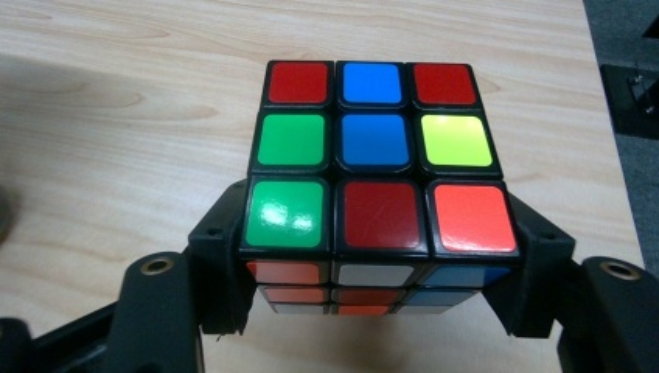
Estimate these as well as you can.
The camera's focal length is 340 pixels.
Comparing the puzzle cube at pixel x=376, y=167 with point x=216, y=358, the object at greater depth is point x=216, y=358.
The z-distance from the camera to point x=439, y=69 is 0.08 meters.
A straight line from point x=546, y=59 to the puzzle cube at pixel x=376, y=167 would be 0.22 meters long.
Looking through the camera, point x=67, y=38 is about 0.24 meters away.
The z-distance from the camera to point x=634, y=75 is 1.13 meters.
